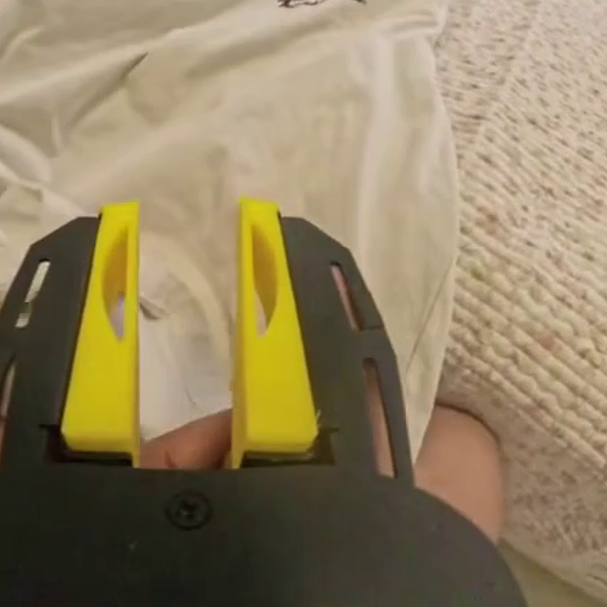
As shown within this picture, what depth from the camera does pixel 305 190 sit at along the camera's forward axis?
0.266m

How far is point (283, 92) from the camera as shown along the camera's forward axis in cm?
29.5

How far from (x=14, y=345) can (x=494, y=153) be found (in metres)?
0.312

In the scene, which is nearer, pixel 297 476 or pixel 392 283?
pixel 297 476

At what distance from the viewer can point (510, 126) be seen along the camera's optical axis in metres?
0.281

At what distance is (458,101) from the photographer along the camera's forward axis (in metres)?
0.293

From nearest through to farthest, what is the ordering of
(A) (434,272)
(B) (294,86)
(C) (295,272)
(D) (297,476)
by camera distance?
(D) (297,476)
(C) (295,272)
(A) (434,272)
(B) (294,86)

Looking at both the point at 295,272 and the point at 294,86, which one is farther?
the point at 294,86

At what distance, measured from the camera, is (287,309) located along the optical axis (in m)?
0.086

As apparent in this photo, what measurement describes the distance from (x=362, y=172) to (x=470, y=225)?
0.082m

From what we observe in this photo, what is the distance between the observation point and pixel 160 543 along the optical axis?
46mm

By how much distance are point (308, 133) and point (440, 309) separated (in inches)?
6.17

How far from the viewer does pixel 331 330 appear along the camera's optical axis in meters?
0.084

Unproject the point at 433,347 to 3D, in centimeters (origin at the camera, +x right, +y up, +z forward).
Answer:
(7.9, -2.8, 23.9)

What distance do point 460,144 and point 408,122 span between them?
0.044m

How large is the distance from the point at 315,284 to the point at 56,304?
58mm

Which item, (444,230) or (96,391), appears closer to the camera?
(96,391)

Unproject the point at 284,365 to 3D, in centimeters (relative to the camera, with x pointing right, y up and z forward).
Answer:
(-0.3, -1.2, 7.7)

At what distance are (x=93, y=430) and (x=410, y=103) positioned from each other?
32.0cm

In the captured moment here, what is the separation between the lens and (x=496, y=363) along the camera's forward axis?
0.777ft

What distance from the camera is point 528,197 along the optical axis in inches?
10.07

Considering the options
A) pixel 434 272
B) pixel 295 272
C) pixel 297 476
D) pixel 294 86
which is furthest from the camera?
pixel 294 86

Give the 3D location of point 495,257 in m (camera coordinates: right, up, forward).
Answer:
(0.126, 0.024, 0.243)
